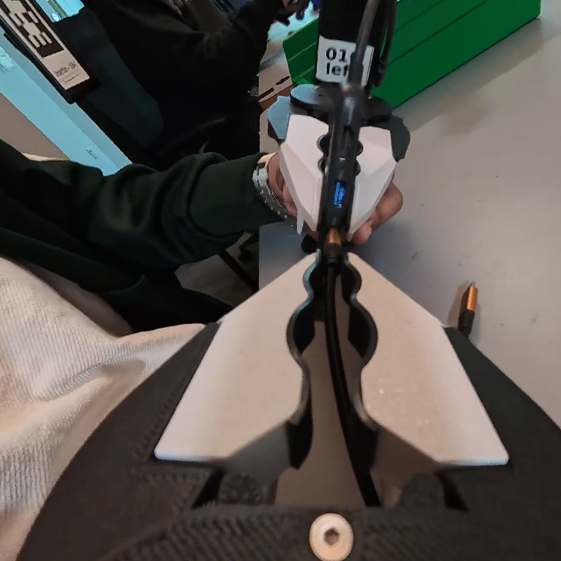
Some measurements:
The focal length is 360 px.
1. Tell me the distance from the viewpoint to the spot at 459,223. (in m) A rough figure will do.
Approximately 0.26 m.
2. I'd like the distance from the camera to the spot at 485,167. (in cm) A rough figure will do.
It's about 28 cm away.
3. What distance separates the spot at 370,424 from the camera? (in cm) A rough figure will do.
Around 7 cm.
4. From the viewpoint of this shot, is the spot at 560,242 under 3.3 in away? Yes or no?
No.
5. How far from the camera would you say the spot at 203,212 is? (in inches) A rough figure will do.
Around 14 in.
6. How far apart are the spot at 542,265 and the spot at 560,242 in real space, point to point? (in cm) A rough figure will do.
Around 2 cm.
